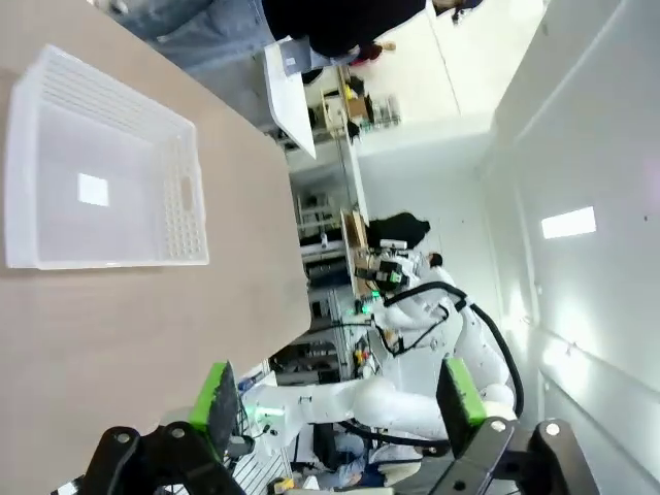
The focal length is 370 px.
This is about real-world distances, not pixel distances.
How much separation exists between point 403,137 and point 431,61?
3.873ft

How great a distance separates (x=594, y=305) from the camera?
2196 millimetres

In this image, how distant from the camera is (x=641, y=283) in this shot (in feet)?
5.181

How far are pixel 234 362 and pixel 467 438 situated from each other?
0.633m

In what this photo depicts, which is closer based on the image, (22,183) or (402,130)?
(22,183)

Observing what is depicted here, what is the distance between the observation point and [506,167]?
12.648ft

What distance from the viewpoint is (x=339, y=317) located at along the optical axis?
256.6cm

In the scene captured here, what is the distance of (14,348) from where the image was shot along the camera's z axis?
0.821 ft

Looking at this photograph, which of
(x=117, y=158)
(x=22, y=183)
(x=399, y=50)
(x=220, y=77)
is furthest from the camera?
(x=399, y=50)

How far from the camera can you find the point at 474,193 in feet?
15.579

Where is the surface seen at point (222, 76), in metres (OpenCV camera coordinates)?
(-0.785, -1.289, 2.453)

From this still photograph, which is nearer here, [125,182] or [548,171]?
[125,182]

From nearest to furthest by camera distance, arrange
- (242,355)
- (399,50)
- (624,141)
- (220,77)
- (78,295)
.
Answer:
(78,295) → (242,355) → (624,141) → (220,77) → (399,50)

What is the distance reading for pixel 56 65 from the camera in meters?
0.264

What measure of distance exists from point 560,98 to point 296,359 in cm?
279.6

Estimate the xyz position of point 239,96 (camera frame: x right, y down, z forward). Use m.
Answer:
(-0.704, -1.229, 2.705)

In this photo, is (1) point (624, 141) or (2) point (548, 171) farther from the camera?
(2) point (548, 171)

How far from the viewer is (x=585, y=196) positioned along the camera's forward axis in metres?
2.198

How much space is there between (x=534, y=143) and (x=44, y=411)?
3.625 metres

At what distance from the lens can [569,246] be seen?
254.6 centimetres

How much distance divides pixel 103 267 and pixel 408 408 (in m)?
0.731

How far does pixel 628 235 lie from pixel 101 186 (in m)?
2.421

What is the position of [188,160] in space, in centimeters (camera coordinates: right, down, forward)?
(-20.4, -13.4, 50.3)
